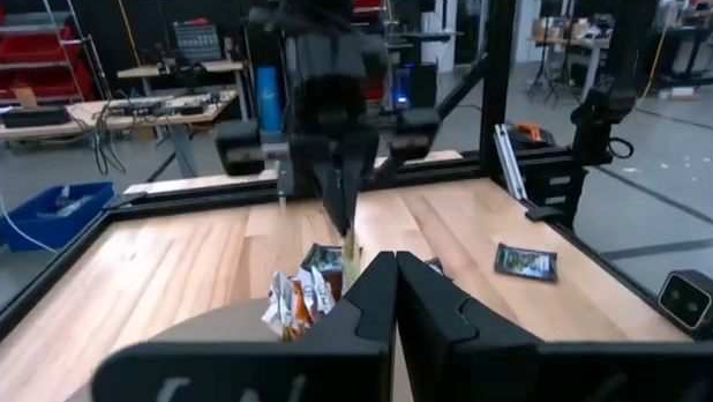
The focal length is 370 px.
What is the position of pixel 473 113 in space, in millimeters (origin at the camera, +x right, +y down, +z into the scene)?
(1232, -915, 3910)

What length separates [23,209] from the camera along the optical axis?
7.587ft

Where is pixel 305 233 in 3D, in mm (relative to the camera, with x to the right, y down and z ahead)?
(-81, 52, 591)

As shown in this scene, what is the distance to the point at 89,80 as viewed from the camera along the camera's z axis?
12.088ft

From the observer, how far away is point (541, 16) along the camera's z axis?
4.714 metres

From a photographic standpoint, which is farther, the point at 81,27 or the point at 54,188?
the point at 81,27

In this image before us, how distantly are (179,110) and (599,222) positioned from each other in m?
2.433

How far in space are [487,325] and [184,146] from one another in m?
2.271

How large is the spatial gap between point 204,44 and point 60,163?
1.717 metres

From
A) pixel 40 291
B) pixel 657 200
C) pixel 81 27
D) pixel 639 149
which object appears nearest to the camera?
pixel 40 291

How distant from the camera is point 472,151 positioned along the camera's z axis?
886mm

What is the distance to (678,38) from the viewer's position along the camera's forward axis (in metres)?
4.578

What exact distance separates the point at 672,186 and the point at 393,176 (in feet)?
9.325

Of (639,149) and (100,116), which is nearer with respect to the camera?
(100,116)

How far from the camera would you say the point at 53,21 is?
11.415 ft

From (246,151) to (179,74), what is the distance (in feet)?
8.221

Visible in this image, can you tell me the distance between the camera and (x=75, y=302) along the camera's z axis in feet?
1.546

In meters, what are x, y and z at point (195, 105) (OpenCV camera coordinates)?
(-0.802, -0.475, 1.876)

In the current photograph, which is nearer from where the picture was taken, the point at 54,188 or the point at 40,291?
the point at 40,291

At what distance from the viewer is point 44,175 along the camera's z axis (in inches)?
123.93

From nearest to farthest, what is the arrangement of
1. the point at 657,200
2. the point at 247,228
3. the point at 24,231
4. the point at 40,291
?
1. the point at 40,291
2. the point at 247,228
3. the point at 24,231
4. the point at 657,200

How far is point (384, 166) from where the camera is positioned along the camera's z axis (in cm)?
72.1

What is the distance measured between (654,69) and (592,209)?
3.658 m
